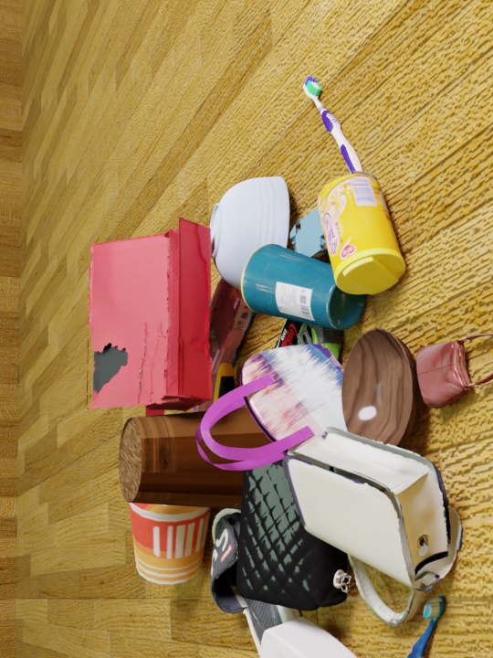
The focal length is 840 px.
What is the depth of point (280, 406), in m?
0.789
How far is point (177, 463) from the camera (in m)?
0.961
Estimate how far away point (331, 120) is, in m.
0.915
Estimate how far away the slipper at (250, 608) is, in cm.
101.8
